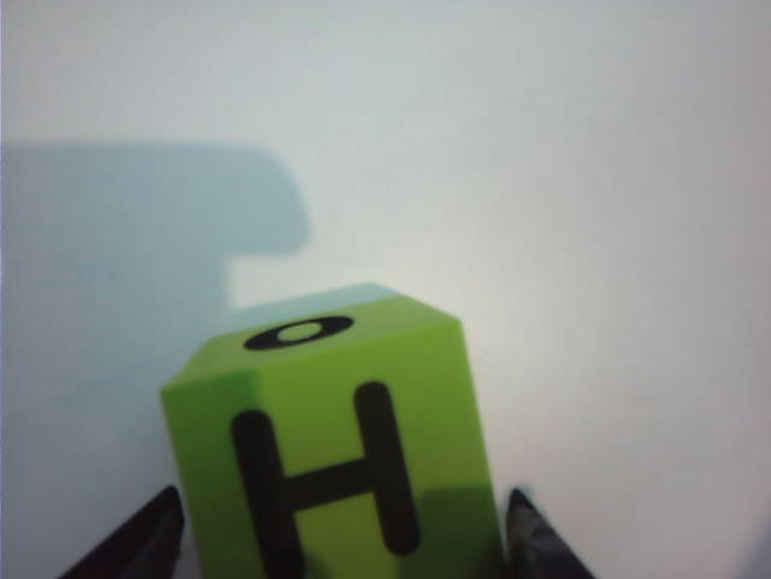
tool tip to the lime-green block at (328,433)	16 mm.
